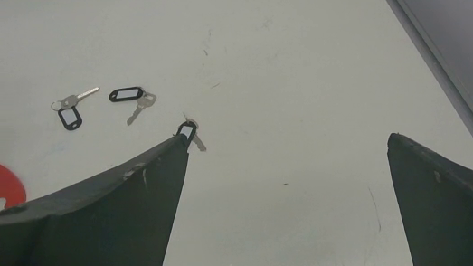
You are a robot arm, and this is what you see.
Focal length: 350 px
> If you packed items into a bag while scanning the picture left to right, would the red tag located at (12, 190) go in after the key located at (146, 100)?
no
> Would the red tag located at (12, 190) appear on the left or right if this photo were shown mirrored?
right
